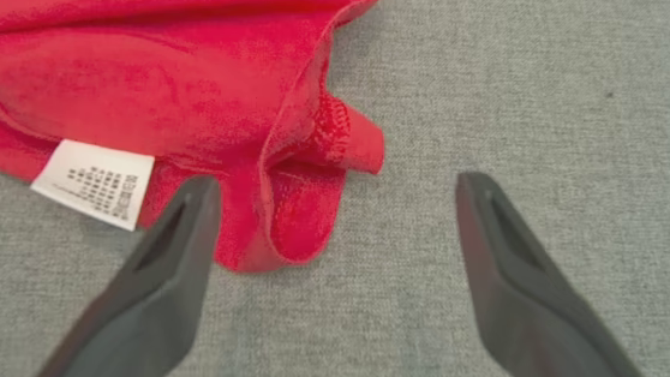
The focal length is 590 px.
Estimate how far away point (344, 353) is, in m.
0.170
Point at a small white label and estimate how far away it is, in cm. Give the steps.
Pixel: (93, 179)
Opposite edges: (46, 166), (143, 194)
Apparent span = √((143 - 46)² + (194 - 166)²) = 101 px
Real span ≈ 2.7 cm
Depth = focal length · real span / apparent span = 590 · 2.7 / 101 = 15.8 cm
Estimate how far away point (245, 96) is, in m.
0.173
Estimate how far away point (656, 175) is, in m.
0.201
